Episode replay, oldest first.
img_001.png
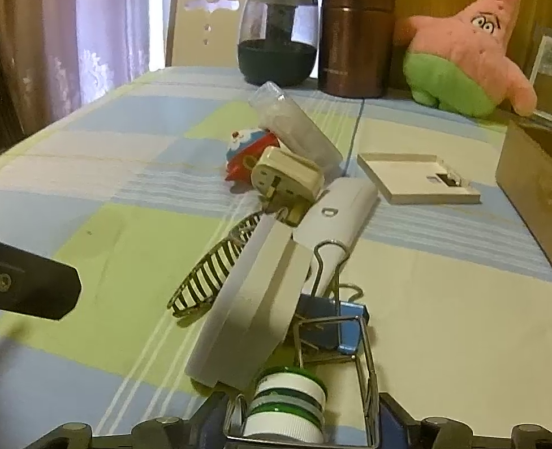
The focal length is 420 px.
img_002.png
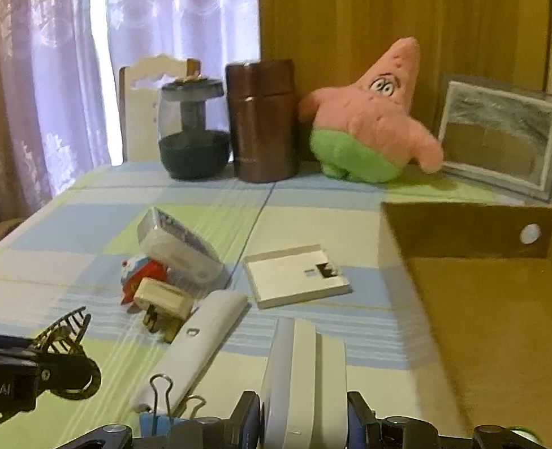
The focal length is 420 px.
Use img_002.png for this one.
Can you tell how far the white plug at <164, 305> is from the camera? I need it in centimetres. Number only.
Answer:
33.1
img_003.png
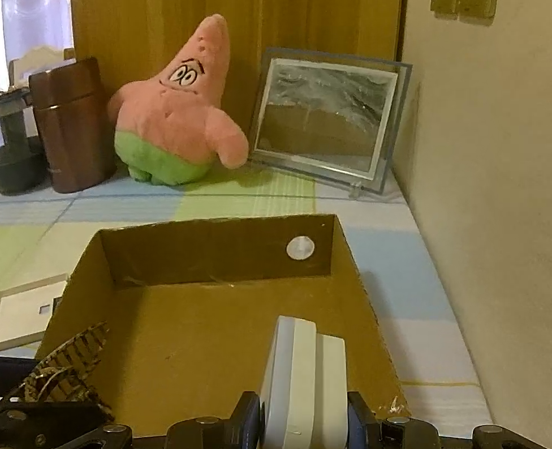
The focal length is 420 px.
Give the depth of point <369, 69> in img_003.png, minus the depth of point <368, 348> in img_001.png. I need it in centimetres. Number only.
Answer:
33.4
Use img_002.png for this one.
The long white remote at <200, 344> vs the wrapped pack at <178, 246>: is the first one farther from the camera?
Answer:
No
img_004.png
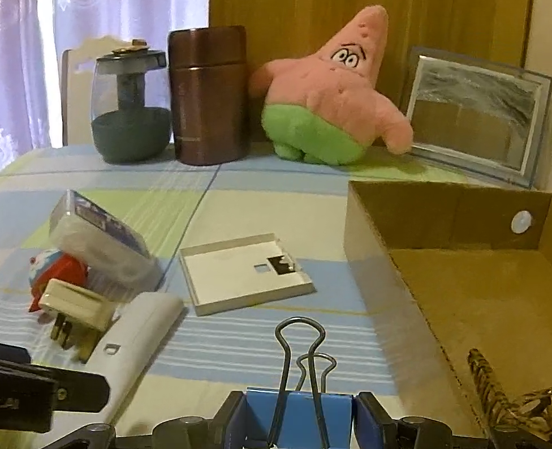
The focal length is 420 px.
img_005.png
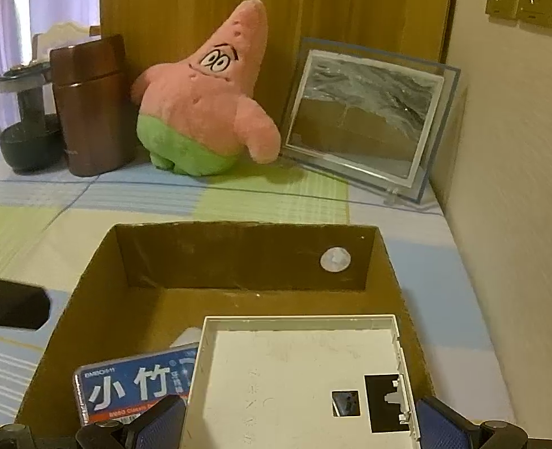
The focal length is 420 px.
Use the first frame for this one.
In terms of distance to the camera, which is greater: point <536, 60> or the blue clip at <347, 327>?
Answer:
point <536, 60>
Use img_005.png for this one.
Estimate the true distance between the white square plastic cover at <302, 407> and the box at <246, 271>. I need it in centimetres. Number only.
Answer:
20.9
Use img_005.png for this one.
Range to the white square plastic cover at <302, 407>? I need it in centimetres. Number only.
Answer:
13.7
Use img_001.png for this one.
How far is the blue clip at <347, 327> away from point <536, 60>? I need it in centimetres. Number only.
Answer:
62.1
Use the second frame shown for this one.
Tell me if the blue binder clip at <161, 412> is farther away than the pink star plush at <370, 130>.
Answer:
No
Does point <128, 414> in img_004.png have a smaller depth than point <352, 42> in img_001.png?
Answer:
Yes
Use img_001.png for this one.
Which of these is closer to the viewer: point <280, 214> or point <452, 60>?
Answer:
point <280, 214>
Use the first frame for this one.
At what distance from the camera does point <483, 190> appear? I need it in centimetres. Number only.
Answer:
35.8
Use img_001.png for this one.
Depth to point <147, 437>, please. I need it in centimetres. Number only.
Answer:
8.0
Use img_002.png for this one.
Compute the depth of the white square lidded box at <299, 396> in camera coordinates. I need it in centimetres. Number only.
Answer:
11.4
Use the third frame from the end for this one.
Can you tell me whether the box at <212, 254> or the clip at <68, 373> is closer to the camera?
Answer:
clip
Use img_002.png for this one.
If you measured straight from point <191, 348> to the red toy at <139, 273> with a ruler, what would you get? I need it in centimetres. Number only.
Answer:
9.7
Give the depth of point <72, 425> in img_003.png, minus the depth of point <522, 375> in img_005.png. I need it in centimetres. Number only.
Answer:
-11.7
